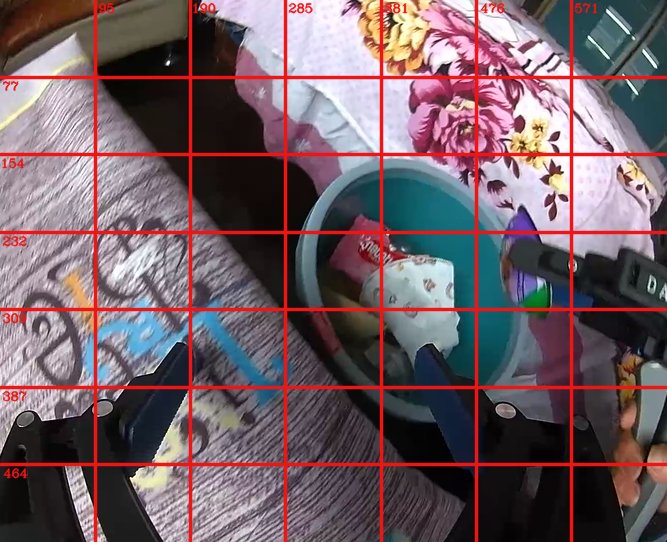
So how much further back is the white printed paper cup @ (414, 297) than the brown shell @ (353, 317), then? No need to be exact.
6 centimeters
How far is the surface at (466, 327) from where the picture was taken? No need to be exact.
34 centimeters
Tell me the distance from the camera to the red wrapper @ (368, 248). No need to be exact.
33 centimeters
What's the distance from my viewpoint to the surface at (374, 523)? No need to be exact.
11 centimeters
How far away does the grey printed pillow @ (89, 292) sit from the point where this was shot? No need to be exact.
11 centimeters
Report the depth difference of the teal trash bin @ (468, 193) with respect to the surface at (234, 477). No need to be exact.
19 centimeters
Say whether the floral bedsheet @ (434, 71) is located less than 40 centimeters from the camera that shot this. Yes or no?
yes
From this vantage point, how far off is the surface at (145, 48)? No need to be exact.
65 centimeters
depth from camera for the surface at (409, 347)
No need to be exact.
31 centimeters
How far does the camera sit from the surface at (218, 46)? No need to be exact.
63 centimeters
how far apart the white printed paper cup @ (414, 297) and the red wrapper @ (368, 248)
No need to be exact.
7 centimeters
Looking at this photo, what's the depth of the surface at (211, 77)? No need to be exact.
87 centimeters
